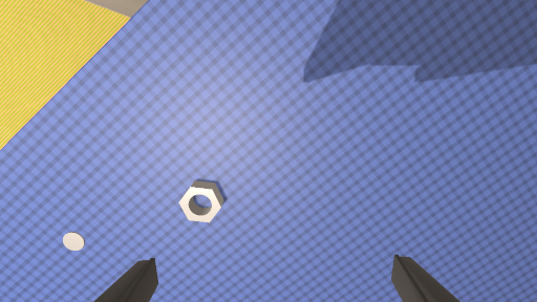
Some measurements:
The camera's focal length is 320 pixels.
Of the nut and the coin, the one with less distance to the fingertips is the nut.
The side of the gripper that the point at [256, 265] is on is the left.
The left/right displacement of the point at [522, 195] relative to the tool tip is 29 cm to the right.
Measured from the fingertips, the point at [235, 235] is 28 cm away.
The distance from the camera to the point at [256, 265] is 39 cm.
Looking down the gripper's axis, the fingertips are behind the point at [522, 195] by 25 cm.
